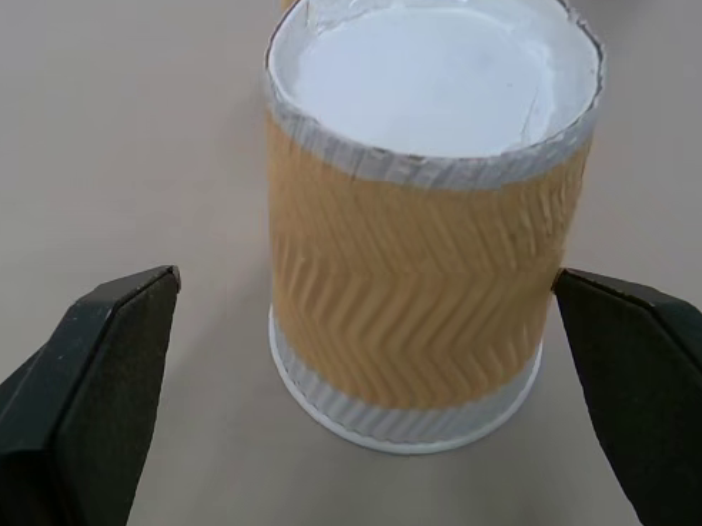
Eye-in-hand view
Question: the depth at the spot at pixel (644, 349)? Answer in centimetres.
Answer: That's 7.8 cm.

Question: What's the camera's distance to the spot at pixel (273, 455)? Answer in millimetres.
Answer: Somewhere near 126 mm.

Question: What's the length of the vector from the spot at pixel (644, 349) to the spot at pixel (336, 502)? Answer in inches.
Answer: ~2.8 in

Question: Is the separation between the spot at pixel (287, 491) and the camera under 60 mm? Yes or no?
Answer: No.

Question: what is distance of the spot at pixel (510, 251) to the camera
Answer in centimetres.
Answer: I'd say 8.2 cm.

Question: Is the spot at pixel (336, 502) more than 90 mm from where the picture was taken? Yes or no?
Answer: Yes.

